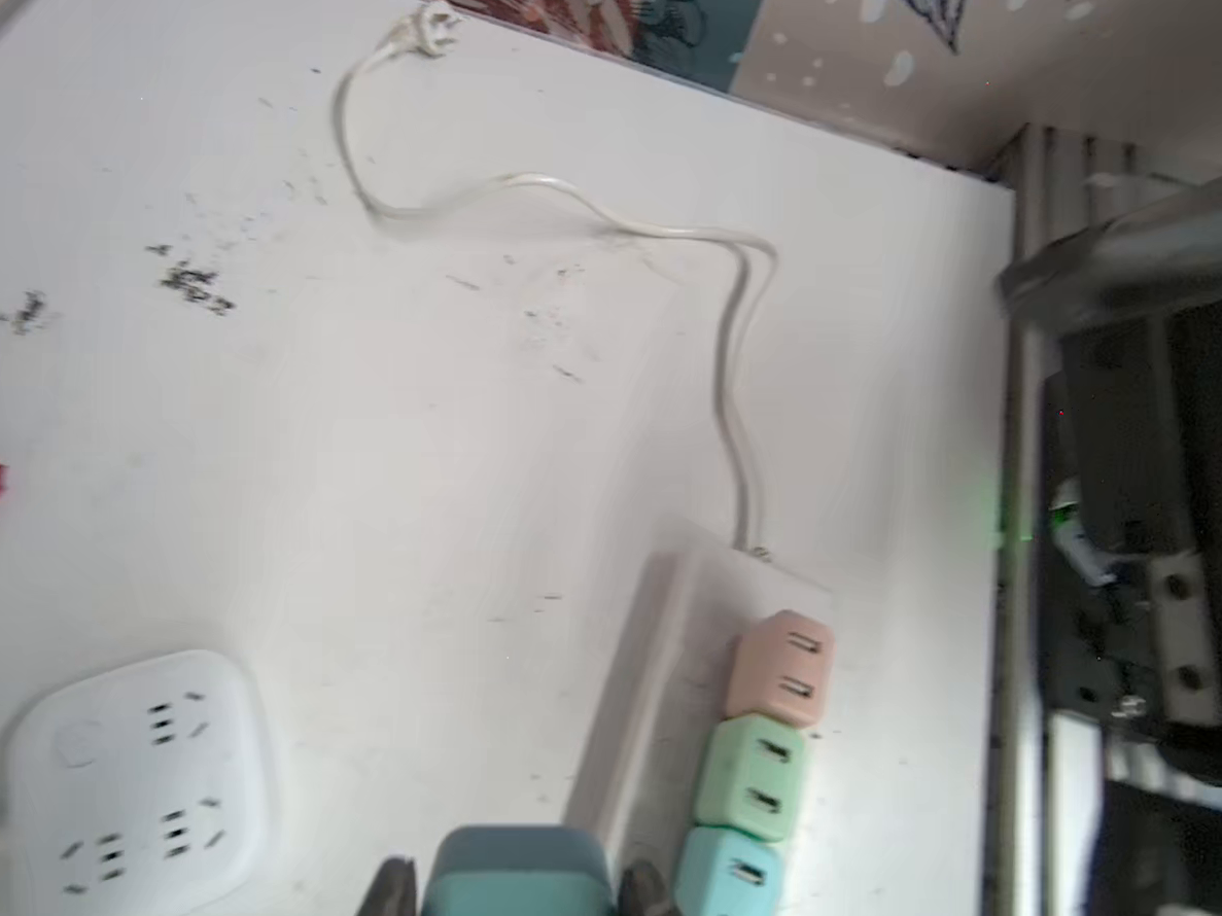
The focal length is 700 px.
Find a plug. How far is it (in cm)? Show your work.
Pixel: (783, 657)
Endpoints: (774, 716), (791, 611)
Span in pixels = √((791 - 774)² + (716 - 611)²) = 106 px
Real span ≈ 4.1 cm
Depth = focal length × real span / span in pixels = 700 × 4.1 / 106 = 27.1 cm
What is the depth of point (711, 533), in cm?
38.0
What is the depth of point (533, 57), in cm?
51.0
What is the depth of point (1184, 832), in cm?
14.1
